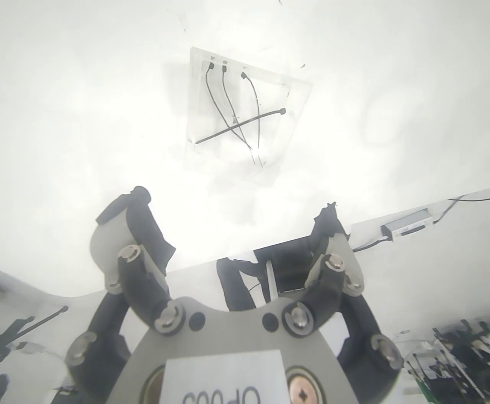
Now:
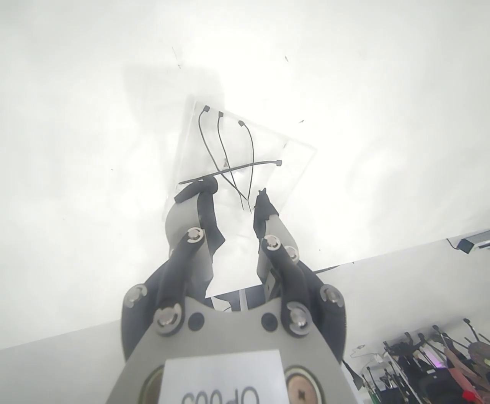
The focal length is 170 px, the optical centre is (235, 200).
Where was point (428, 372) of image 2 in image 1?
[488, 363]
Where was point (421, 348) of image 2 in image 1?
[483, 338]
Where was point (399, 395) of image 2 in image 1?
[454, 386]
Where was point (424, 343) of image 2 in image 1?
[487, 333]
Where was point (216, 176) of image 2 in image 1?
[226, 133]
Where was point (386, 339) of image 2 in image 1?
[436, 325]
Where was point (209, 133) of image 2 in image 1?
[216, 90]
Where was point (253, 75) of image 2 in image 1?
[249, 25]
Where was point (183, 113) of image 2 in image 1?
[193, 74]
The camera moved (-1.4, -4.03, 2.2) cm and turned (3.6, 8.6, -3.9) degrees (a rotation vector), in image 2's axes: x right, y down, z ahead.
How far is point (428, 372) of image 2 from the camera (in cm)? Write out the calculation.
In image 1: (488, 363)
Lens distortion: small
Corrected for the turn = (488, 363) rotated by (-3.6, -8.6, 3.9) degrees = (422, 367)
Disparity in x = 422 - 428 = -6 px, too small to triangulate
Depth ≈ 250.4 cm
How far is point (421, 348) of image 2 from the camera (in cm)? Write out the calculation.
In image 1: (483, 338)
Lens distortion: small
Corrected for the turn = (483, 338) rotated by (-3.6, -8.6, 3.9) degrees = (418, 344)
Disparity in y = 344 - 348 = -4 px, too small to triangulate
Depth ≈ 279.7 cm
